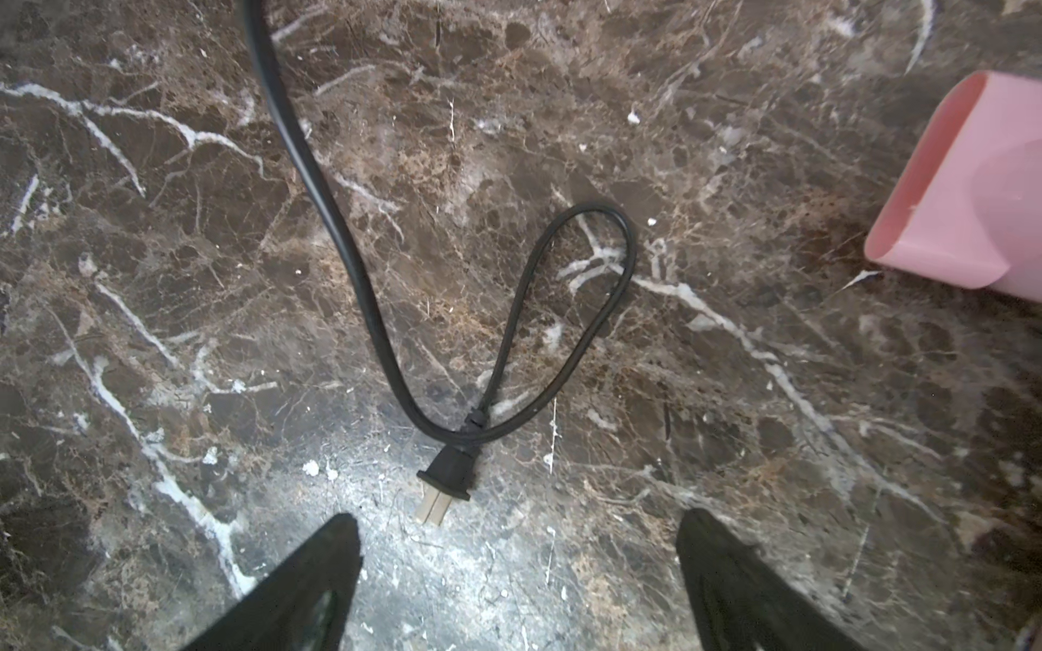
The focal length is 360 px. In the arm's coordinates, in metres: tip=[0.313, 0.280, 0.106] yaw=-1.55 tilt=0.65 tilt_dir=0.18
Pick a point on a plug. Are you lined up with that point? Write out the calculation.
Plug: at (449, 470)
Going straight down, the gripper lands at: (543, 464)
Error right in the image ≈ -0.047 m
Error up in the image ≈ -0.003 m
Image right, in the arm's axes = (cos(yaw), sin(yaw)) = (cos(-1.55), sin(-1.55)) = (0.021, -1.000)
Image up, in the arm's axes = (-sin(yaw), cos(yaw)) = (1.000, 0.021)
Move = error right * image right + error up * image up = -0.047 * (0.021, -1.000) + (-0.003) * (1.000, 0.021) = (-0.004, 0.047) m
New position = tip + move = (0.313, 0.280) + (-0.004, 0.047) = (0.309, 0.327) m
Length of the move = sqrt((-0.004)^2 + 0.047^2) = 0.047 m
Lined up (within 0.02 m)? 0.047 >= 0.02, so no
